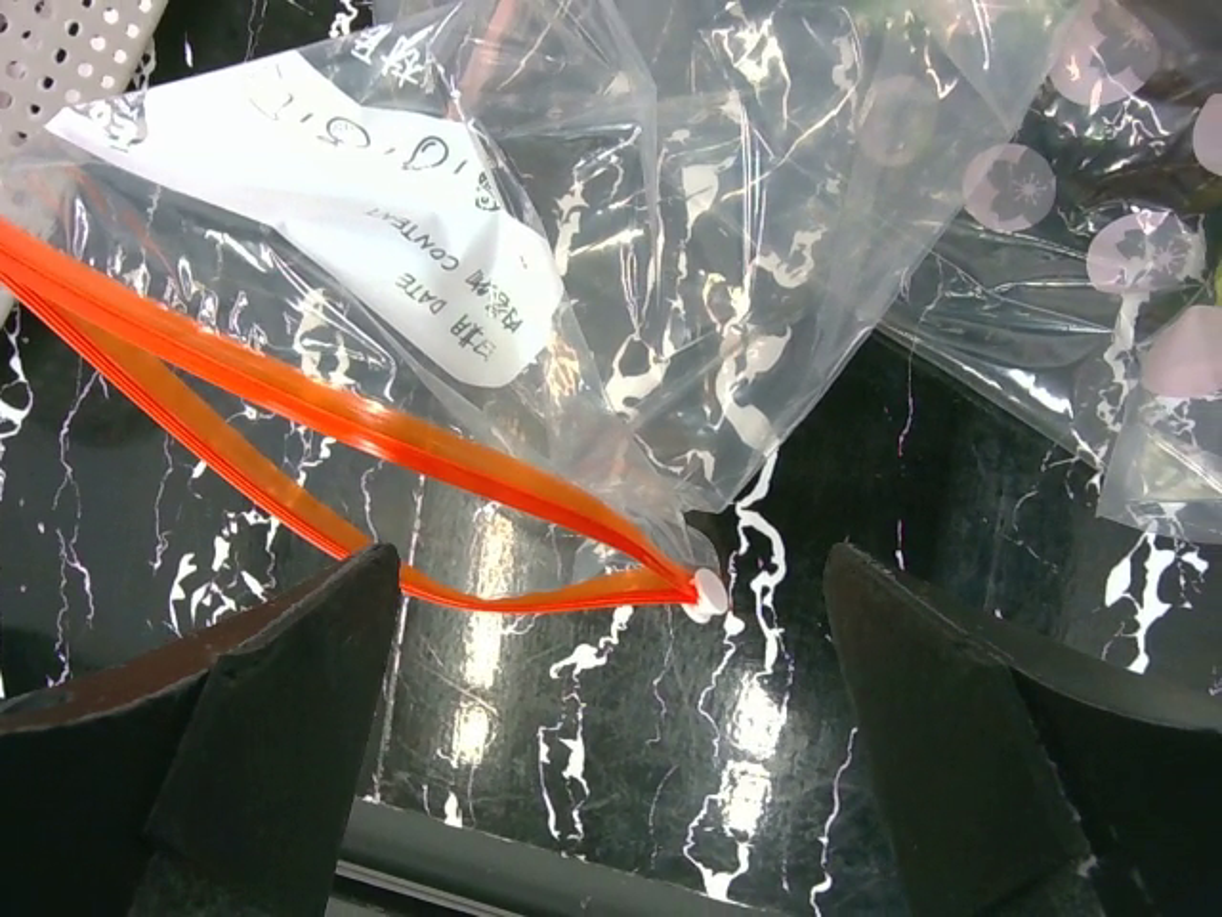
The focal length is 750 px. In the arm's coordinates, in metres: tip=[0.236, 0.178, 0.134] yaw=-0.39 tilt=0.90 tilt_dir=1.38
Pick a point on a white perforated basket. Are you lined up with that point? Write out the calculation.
White perforated basket: pixel (86, 56)
Where the gripper would land if it went straight down: (695, 521)
Offset right in the picture ≈ -0.222 m
Offset up in the picture ≈ 0.175 m
Picture right, in the arm's axes = (cos(yaw), sin(yaw)) = (cos(-0.39), sin(-0.39)) = (0.925, -0.380)
Picture up, in the arm's axes = (-sin(yaw), cos(yaw)) = (0.380, 0.925)
Move = offset right * picture right + offset up * picture up = -0.222 * (0.925, -0.380) + 0.175 * (0.380, 0.925) = (-0.139, 0.246) m
New position = tip + move = (0.236, 0.178) + (-0.139, 0.246) = (0.097, 0.424) m
Distance to move = sqrt((-0.139)^2 + 0.246^2) = 0.283 m
Lined up (within 0.02 m)? 0.283 >= 0.02, so no
